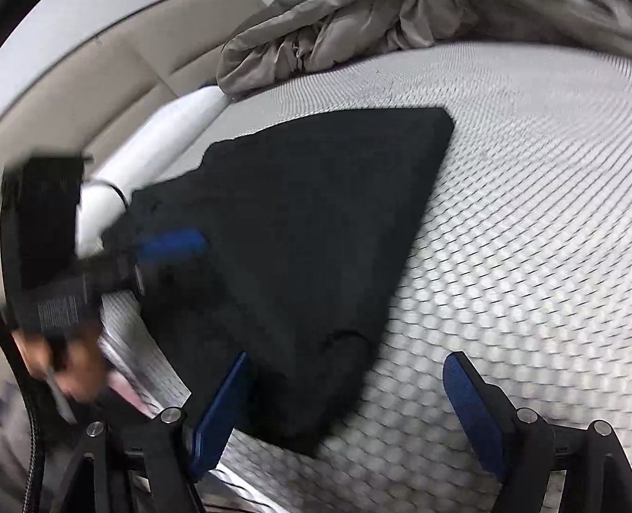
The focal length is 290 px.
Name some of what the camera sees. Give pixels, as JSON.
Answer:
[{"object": "white textured mattress", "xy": [547, 238]}, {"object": "black pants", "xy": [305, 238]}]

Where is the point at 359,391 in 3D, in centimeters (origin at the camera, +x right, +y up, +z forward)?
(1.9, -6.0, 11.9)

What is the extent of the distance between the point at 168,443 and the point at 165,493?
18 mm

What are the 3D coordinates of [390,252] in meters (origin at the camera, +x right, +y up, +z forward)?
(0.039, 0.002, 0.151)

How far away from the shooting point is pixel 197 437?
0.063m

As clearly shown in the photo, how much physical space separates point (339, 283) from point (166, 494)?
11.9 cm

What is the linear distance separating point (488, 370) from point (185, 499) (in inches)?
4.65

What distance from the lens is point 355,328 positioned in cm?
12.8

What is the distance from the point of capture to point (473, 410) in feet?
0.242

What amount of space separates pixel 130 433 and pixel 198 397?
0.089 feet

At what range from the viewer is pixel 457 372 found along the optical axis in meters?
0.094

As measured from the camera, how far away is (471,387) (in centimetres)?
8.1

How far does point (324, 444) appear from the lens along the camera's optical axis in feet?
0.362

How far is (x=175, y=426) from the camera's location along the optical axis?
0.214 ft

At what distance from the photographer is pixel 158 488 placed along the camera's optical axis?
4.1 centimetres
